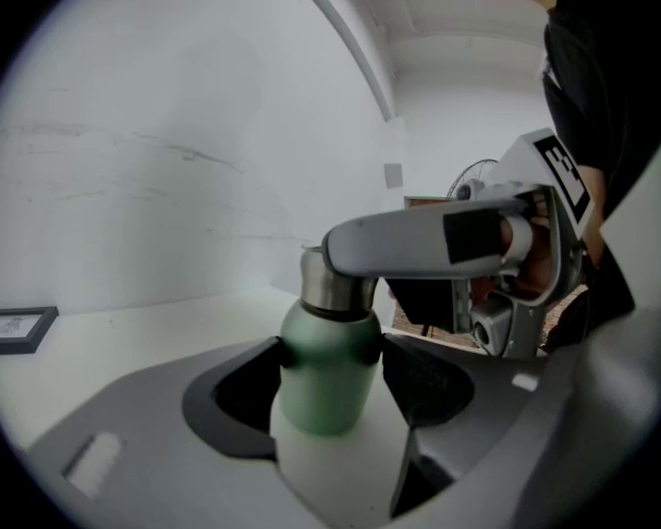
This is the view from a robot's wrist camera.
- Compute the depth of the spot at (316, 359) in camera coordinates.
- Approx. 3.7 in
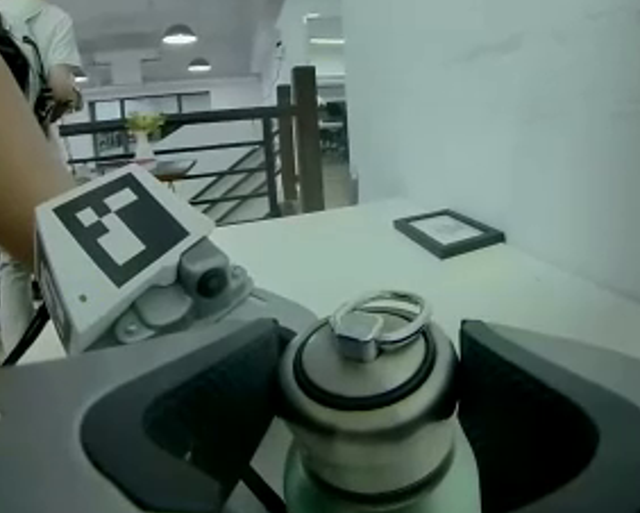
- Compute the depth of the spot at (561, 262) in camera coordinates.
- Approx. 14.2 in
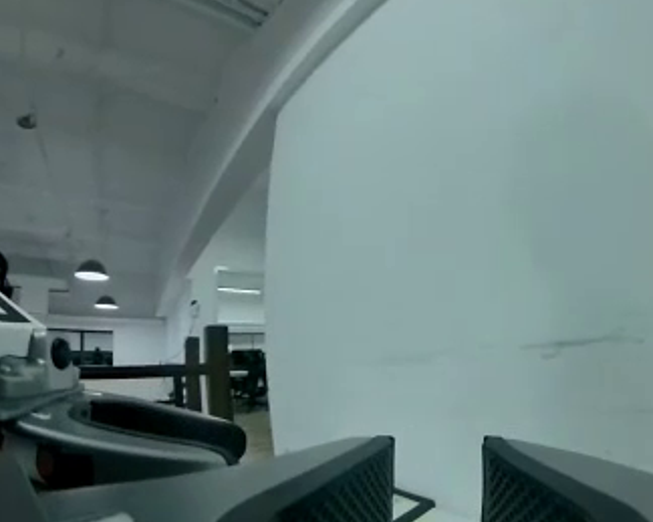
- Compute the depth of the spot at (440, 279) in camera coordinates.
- Approx. 19.3 in
